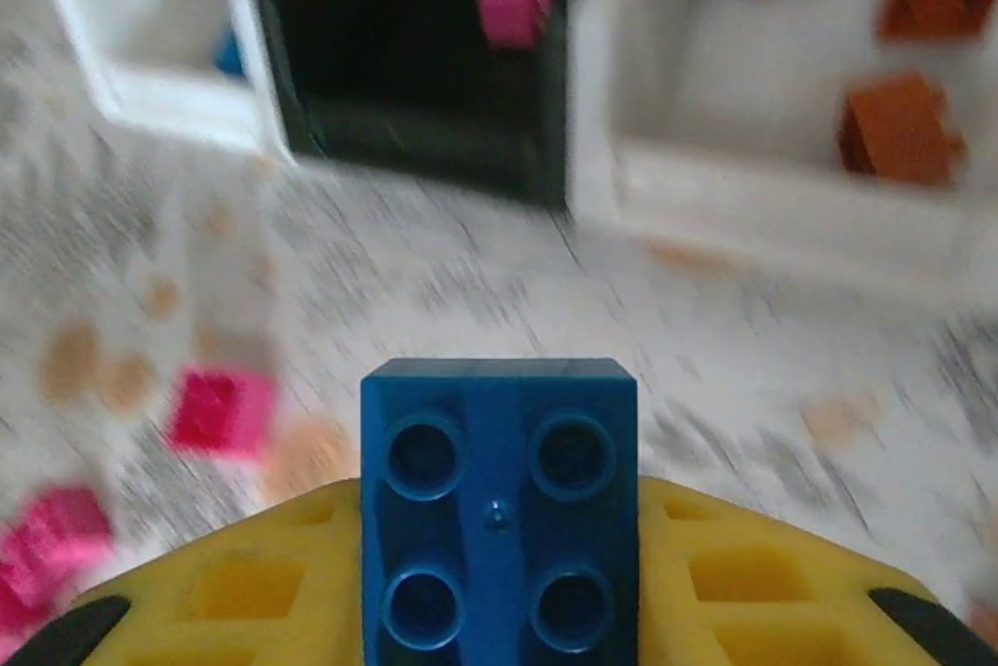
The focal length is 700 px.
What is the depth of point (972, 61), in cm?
22.1
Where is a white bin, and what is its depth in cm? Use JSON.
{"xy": [705, 87], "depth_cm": 25.0}
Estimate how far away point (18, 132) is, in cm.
39.9
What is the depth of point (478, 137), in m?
0.228
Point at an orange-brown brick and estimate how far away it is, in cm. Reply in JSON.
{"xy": [895, 137], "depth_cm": 19.0}
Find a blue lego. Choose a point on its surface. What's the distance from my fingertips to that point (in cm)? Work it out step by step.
Where the fingertips would meet: at (497, 515), depth ≈ 9.3 cm
Blue lego: at (496, 460), depth ≈ 7.7 cm
Forward = object depth - fingertip depth = 7.7 - 9.3 = -1.6 cm
Right of the fingertips ≈ 0.0 cm
Down from the fingertips ≈ -1.2 cm
Straight-line distance = √(forward² + right² + down²) = √((-1.6)² + 0.0² + (-1.2)²) = 2.0 cm
